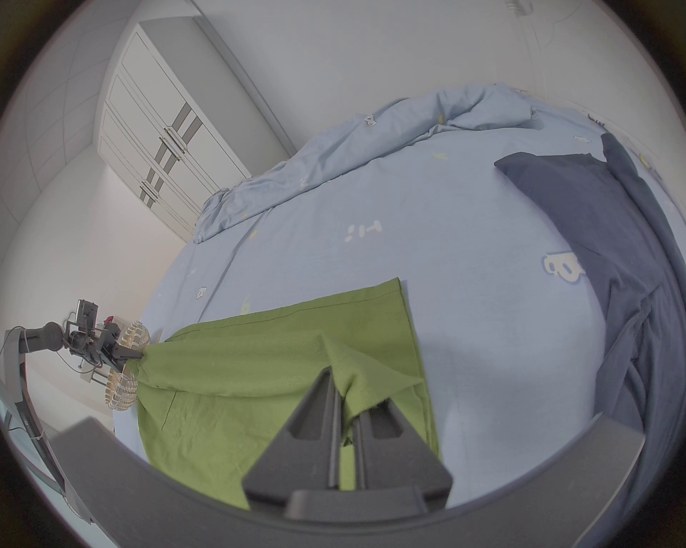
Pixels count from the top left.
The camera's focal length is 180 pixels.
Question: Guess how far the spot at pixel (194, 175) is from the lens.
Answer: 40.5 inches

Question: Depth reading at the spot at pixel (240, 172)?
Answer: 39.3 inches

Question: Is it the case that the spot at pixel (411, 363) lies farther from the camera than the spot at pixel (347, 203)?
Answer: no

